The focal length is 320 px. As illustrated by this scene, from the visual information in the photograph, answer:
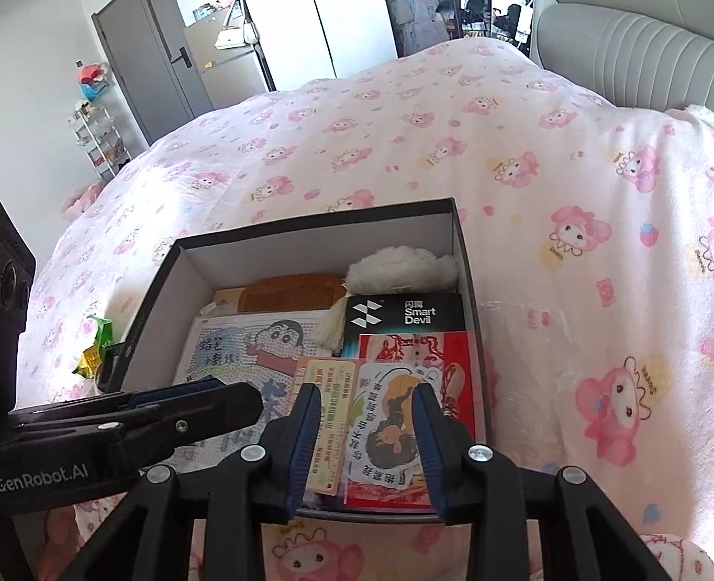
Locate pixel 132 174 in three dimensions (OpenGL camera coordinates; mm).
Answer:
(-879, 467, -981)

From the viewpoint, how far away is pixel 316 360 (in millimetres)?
260

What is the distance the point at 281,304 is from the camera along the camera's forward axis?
320mm

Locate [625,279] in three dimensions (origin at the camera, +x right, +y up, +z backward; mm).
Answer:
(258, 15, -231)

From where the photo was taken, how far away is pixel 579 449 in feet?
0.59

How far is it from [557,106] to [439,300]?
0.51 metres

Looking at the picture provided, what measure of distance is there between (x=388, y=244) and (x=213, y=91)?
2.23 meters

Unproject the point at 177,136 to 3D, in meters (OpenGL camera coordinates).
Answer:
(-0.683, 0.591, -0.990)

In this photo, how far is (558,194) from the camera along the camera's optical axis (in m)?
0.34

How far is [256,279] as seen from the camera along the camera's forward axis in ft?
1.17

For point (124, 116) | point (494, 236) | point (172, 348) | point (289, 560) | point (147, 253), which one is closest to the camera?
point (289, 560)

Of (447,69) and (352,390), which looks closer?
(352,390)

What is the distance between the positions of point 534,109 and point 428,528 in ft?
2.20

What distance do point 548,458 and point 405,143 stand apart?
1.820ft

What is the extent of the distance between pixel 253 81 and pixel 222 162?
1.50 metres

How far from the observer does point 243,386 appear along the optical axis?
11.8 cm

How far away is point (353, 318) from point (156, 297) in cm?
20.4

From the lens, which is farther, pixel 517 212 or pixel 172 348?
pixel 517 212

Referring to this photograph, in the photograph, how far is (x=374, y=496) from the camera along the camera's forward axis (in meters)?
0.18

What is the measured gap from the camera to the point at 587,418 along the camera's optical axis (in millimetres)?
192

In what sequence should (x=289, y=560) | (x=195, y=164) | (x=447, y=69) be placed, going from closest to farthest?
(x=289, y=560), (x=195, y=164), (x=447, y=69)

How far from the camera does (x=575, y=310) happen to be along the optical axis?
9.83 inches
